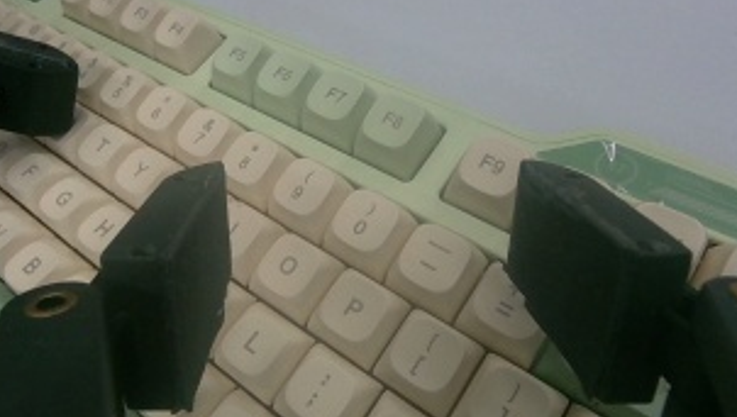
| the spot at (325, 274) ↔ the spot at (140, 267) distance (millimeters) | 62 |
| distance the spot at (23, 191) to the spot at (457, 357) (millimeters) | 132 |
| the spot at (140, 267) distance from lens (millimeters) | 66 |
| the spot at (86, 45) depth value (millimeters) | 178 |
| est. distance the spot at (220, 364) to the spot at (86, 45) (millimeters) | 127 |
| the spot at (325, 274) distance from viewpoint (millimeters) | 124 |
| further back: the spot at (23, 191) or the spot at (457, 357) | spot at (23, 191) |
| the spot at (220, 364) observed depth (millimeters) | 119 |
